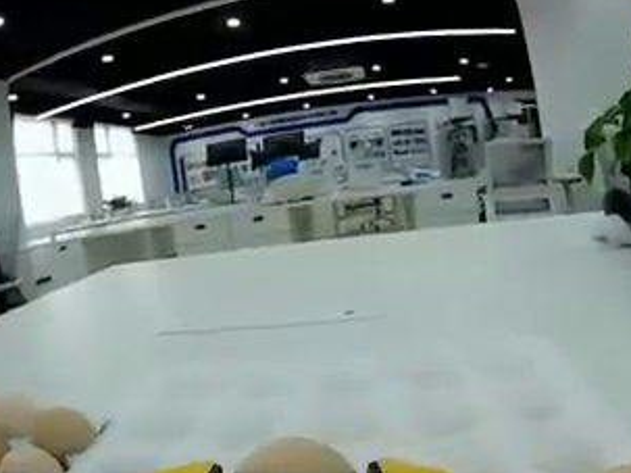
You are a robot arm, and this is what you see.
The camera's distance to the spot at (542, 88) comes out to three hundred forty-six centimetres.
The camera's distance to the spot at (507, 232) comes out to eighty-nine centimetres.
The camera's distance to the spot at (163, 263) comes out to one hundred seven centimetres.
